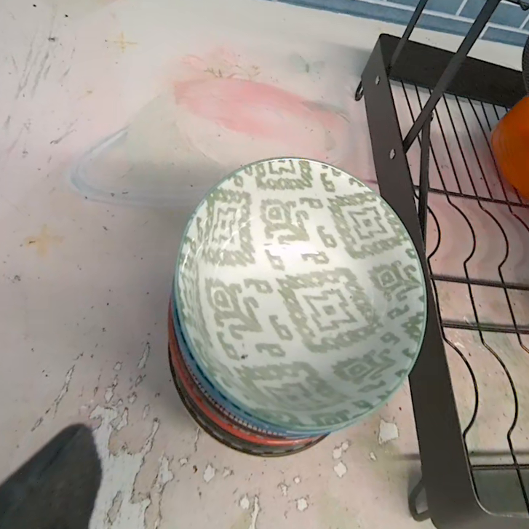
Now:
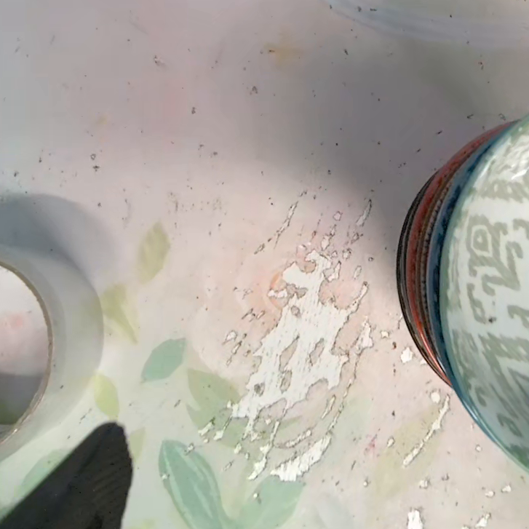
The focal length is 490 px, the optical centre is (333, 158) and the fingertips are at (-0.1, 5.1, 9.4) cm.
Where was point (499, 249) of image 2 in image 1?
[238, 304]
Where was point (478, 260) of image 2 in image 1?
[222, 314]
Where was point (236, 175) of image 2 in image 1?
[2, 360]
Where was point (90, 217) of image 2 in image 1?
out of view
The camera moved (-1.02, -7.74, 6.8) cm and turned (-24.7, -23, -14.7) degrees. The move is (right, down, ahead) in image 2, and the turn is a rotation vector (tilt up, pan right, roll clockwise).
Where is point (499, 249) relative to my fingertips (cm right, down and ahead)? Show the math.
Same point in image 1: (238, 304)
Lens distortion: small
Without the rotation = (238, 304) rotated by (24.7, 23, 14.7) degrees = (432, 85)
Disparity in y = 85 - 249 = -164 px
Pixels from centre = 85 - 158 = -73 px
Depth = (focal length × move down - pixels from centre × move ahead) / disparity = (490 × (-7.74) - (-73) × 6.8) / (-164) = (-3792.6 - (-496.4)) / (-164) = -3296.2 / (-164) = 20.1 cm
Right of the camera ≈ 6.8 cm
Down from the camera ≈ 3.5 cm
From the fingertips = (right, down, depth) - fingertips = (6.8, 3.5, 20.1) - (-0.1, 5.1, 9.4) = (6.9, -1.6, 10.7) cm
Would the fingertips close on that exact spot? no
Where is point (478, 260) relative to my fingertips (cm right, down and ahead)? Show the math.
Same point in image 1: (222, 314)
Lens distortion: small
Without the rotation = (222, 314) rotated by (24.7, 23, 14.7) degrees = (415, 90)
Disparity in y = 90 - 260 = -170 px
Pixels from centre = 90 - 158 = -68 px
Depth = (focal length × move down - pixels from centre × move ahead) / disparity = (490 × (-7.74) - (-68) × 6.8) / (-170) = (-3792.6 - (-462.4)) / (-170) = -3330.2 / (-170) = 19.6 cm
Right of the camera ≈ 5.8 cm
Down from the camera ≈ 3.8 cm
From the fingertips = (right, down, depth) - fingertips = (5.8, 3.8, 19.6) - (-0.1, 5.1, 9.4) = (5.9, -1.3, 10.2) cm
Would the fingertips close on that exact spot? no
